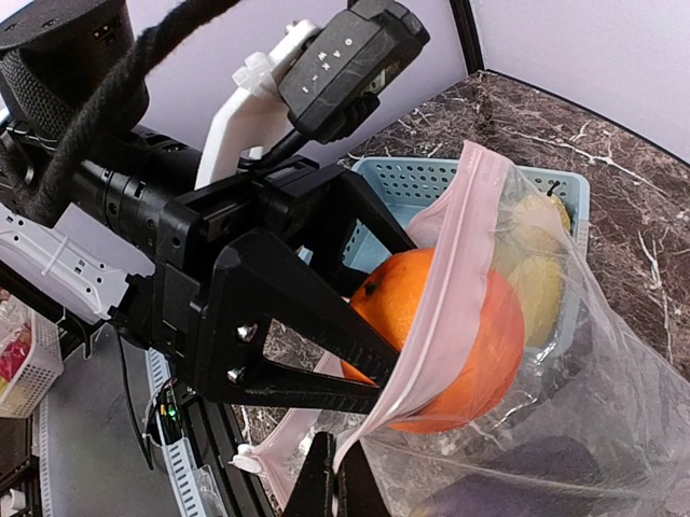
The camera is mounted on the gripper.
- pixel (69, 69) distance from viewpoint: 9.5 cm.
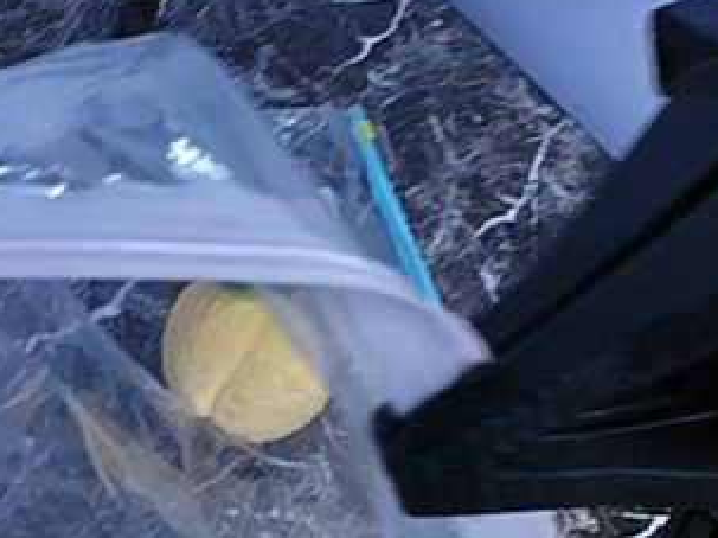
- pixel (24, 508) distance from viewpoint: 32.4 cm.
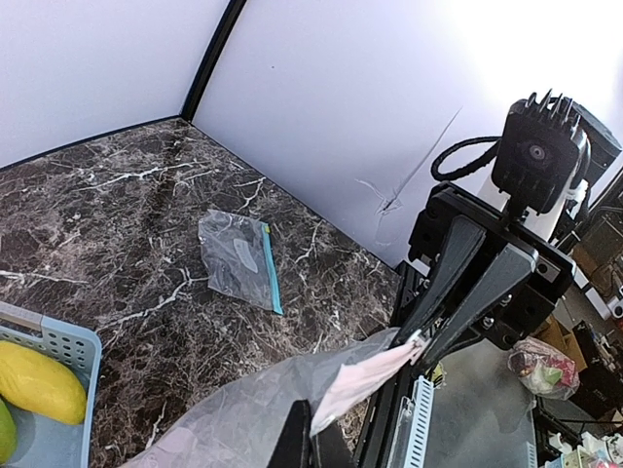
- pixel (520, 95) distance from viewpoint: 57.9 cm.
